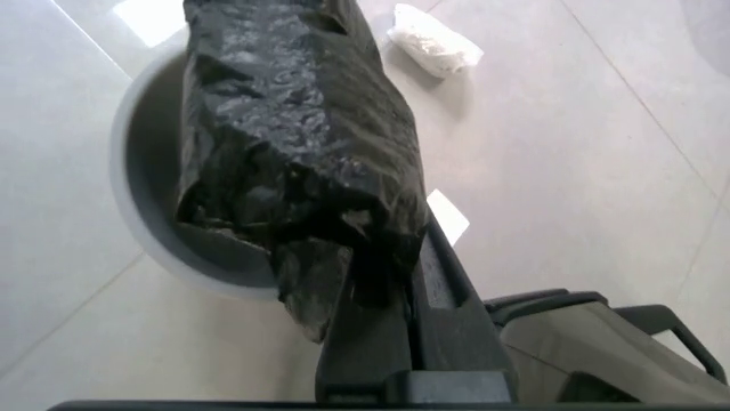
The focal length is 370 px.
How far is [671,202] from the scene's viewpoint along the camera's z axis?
2.649ft

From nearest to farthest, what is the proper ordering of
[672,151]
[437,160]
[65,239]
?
[65,239] < [437,160] < [672,151]

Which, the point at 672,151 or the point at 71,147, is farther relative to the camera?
the point at 672,151

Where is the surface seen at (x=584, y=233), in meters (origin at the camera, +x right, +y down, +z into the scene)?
(0.442, 0.054, 0.729)

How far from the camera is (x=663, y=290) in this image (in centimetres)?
77.0

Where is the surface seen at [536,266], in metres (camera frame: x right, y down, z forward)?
(0.325, 0.112, 0.685)

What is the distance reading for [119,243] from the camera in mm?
469

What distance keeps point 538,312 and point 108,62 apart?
0.614m

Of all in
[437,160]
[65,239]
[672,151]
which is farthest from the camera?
[672,151]

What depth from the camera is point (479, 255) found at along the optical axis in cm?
64.9

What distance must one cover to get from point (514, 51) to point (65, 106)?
2.458 feet

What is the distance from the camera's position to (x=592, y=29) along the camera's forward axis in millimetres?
799

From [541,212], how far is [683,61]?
0.585 meters

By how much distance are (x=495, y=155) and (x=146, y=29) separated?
59.7 cm

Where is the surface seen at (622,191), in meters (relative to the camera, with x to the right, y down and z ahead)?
(0.546, -0.031, 0.770)

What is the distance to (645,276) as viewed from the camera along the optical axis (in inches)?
29.93

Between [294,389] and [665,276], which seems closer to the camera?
[294,389]

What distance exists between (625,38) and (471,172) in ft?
1.751

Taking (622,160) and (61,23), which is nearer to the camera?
(61,23)

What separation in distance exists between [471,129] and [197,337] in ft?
1.810

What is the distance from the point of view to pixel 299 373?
0.521 m

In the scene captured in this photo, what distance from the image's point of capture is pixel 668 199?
0.807 meters

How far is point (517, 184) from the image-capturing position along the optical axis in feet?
2.274
